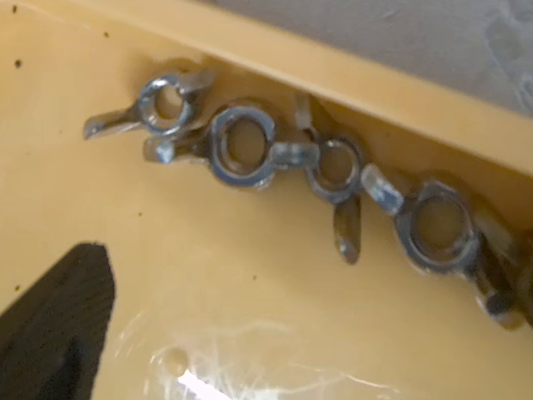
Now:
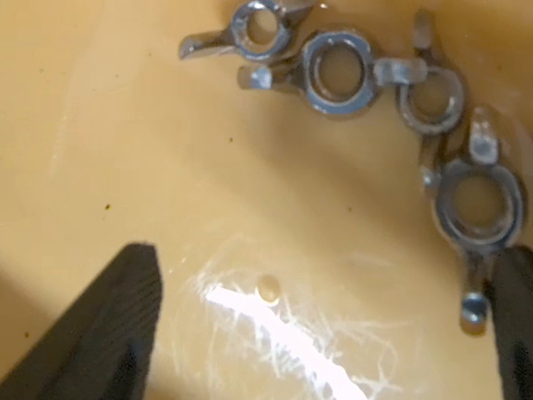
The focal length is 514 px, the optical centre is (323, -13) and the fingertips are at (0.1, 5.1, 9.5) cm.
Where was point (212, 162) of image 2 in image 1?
[122, 237]
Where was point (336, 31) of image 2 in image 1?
[242, 106]
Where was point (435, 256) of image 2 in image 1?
[336, 317]
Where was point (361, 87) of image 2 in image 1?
[266, 159]
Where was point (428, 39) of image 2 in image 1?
[309, 120]
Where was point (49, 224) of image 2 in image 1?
out of view
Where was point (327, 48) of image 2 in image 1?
[233, 122]
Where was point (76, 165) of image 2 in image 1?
out of view
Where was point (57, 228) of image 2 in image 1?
out of view
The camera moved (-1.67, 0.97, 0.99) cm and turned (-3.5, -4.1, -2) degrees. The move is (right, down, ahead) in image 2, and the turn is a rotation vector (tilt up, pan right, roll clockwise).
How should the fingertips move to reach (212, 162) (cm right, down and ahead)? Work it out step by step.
Match in image 1: (122, 237)
Lens distortion: small
Without the rotation = (122, 237) rotated by (3.5, 4.1, 2) degrees = (160, 188)
Disparity in x = 160 - 212 = -52 px
Pixels from centre = 160 - 323 = -163 px
Depth = (focal length * move right - pixels from centre * move ahead) / disparity = (514 * (-1.67) - (-163) * 0.99) / (-52) = (-858.38 - (-161.37)) / (-52) = -697.01 / (-52) = 13.4 cm
Right of the camera ≈ -2.9 cm
Down from the camera ≈ 4.3 cm
From the fingertips = (right, down, depth) - fingertips = (-2.9, 4.3, 13.4) - (0.1, 5.1, 9.5) = (-3.0, -0.8, 3.9) cm
If I closed now, would that point be between the fingertips? no
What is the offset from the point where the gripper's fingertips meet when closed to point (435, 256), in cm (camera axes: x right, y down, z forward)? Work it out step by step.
Match in image 1: (336, 317)
Lens distortion: small
Without the rotation = (336, 317) rotated by (3.5, 4.1, 2) degrees = (361, 276)
Disparity in x = 361 - 435 = -74 px
Pixels from centre = 361 - 323 = 38 px
Depth = (focal length * move right - pixels from centre * move ahead) / disparity = (514 * (-1.67) - 38 * 0.99) / (-74) = (-858.38 - 37.62) / (-74) = -896 / (-74) = 12.1 cm
Right of the camera ≈ 2.6 cm
Down from the camera ≈ 5.9 cm
From the fingertips = (right, down, depth) - fingertips = (2.6, 5.9, 12.1) - (0.1, 5.1, 9.5) = (2.5, 0.8, 2.6) cm
If I closed now, would that point be between the fingertips? no
